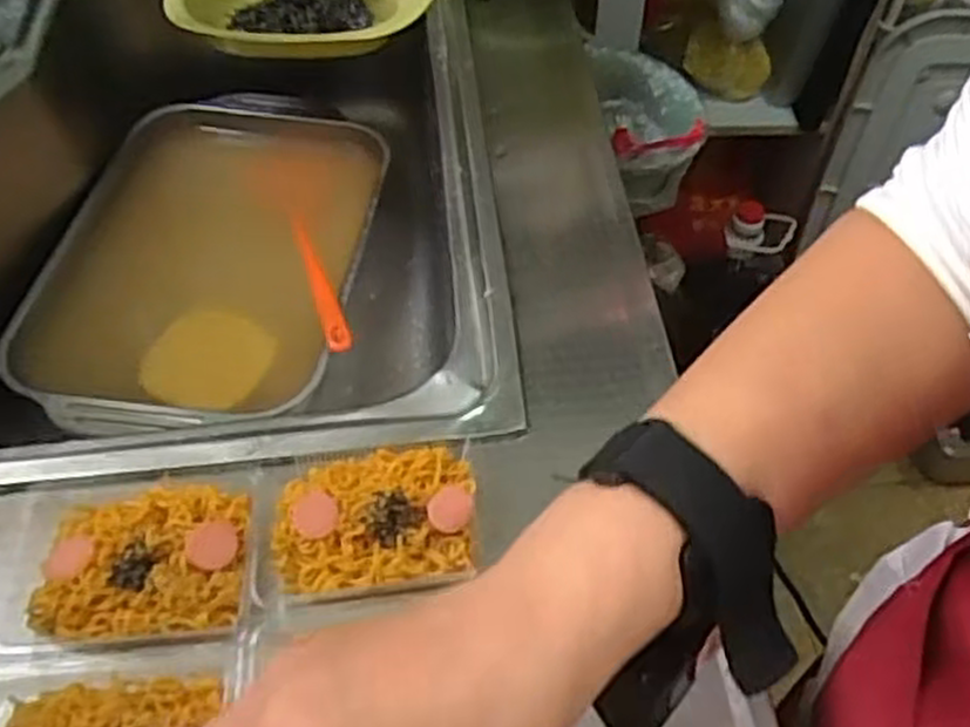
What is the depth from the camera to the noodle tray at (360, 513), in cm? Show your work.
Edges: (271, 526), (474, 525)
Actual size across the line of sight ≈ 10.5 cm
Apparent size = sqrt((474 - 271)^2 + (526 - 525)^2) = 203 px
Focal length ≈ 910 px
Distance = focal length * actual size / apparent size = 910 * 10.5 / 203 = 47.1 cm
